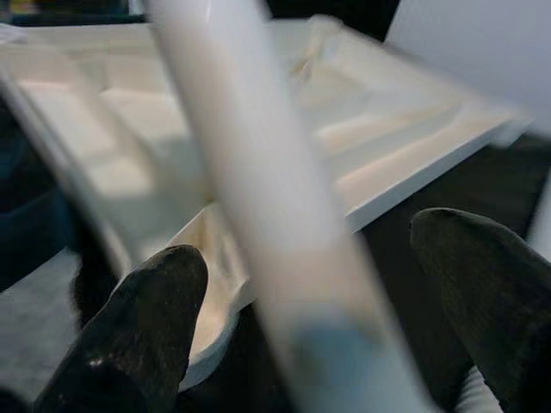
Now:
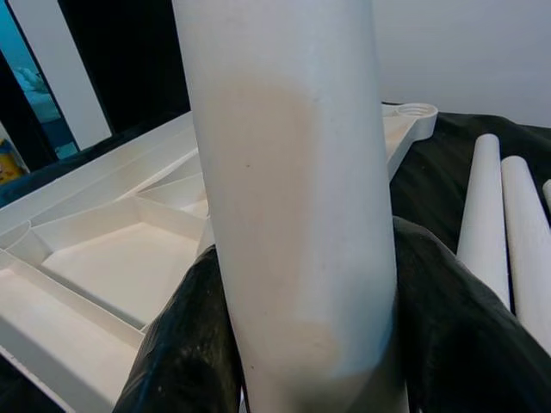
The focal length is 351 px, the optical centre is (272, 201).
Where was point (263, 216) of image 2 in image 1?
moved
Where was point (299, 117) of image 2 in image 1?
moved
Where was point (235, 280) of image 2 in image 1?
moved
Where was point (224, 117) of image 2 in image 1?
moved
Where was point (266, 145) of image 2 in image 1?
moved
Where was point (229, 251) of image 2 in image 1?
moved
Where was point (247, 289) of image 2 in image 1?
moved
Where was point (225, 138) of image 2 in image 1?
moved
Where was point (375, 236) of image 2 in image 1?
moved
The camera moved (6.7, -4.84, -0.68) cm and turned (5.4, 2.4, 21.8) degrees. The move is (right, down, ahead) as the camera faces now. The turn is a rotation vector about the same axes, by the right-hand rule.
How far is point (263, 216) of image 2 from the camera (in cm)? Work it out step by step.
In image 1: it moved, so can't triangulate
Estimated depth ≈ 5.8 cm
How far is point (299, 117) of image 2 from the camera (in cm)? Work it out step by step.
In image 1: it moved, so can't triangulate
Estimated depth ≈ 5.6 cm
